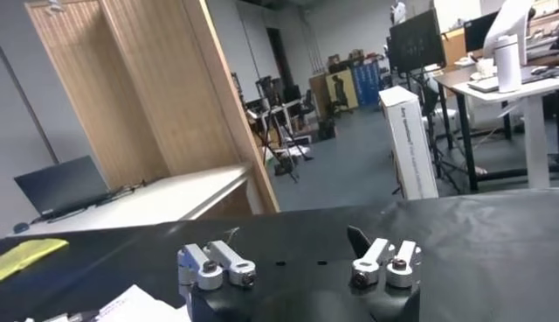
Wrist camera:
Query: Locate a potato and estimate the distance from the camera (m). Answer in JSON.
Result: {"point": null, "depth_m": null}
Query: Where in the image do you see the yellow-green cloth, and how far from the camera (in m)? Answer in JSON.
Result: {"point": [31, 255], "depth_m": 0.9}
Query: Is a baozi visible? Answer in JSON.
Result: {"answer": false}
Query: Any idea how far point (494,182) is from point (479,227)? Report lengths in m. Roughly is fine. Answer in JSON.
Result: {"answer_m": 2.0}
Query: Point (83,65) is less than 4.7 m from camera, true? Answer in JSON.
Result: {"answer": true}
